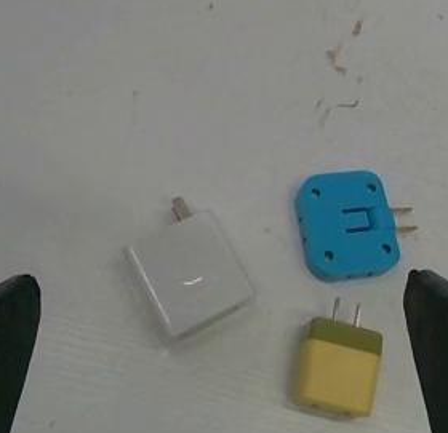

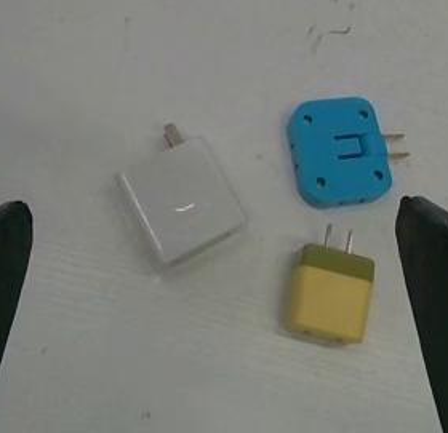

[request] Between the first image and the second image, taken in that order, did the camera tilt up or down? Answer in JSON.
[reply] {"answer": "down"}
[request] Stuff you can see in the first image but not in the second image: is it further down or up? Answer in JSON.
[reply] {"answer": "up"}
